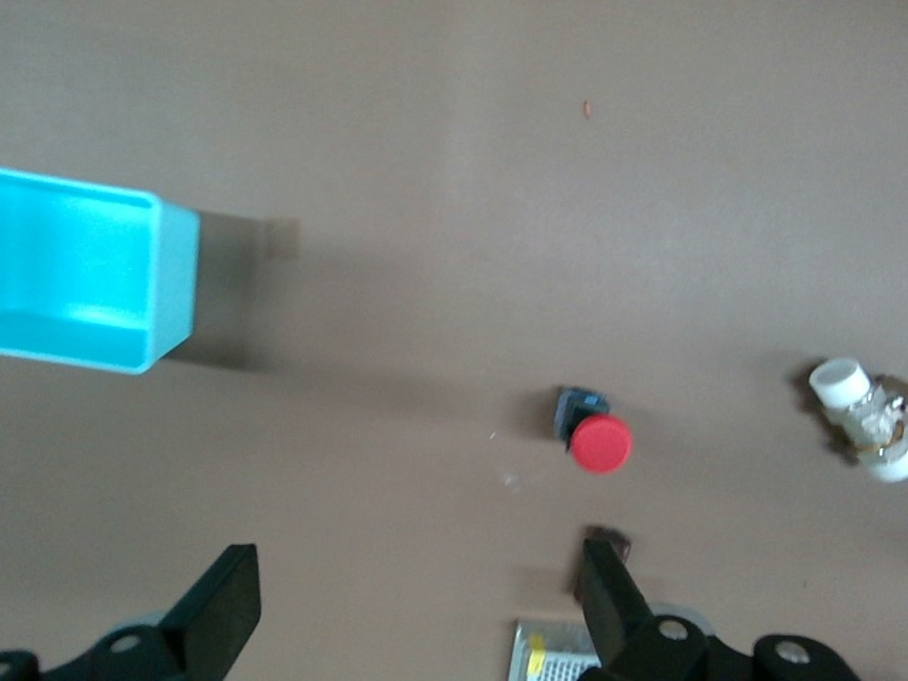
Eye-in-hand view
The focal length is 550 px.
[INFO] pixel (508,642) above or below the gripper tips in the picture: below
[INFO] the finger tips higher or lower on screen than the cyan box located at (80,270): lower
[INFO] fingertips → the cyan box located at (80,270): 36 cm
